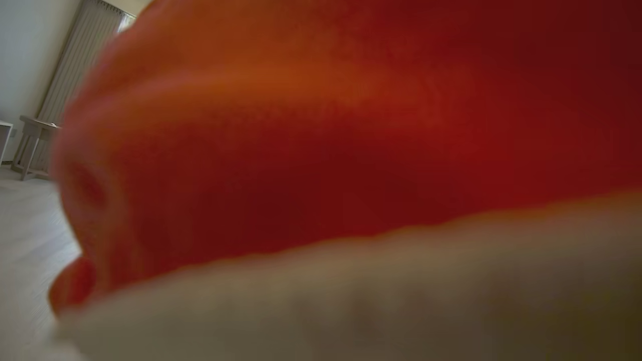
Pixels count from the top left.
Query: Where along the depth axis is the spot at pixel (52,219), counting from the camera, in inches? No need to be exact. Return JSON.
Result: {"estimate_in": 60}
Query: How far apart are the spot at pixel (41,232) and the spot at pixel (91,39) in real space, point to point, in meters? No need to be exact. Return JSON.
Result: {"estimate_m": 2.33}
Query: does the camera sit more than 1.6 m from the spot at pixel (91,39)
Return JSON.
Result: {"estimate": true}
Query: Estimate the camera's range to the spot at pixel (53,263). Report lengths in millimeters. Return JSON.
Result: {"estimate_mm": 1120}
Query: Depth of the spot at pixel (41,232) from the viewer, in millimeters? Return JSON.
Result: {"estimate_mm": 1342}
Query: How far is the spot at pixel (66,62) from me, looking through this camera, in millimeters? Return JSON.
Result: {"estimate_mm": 2459}
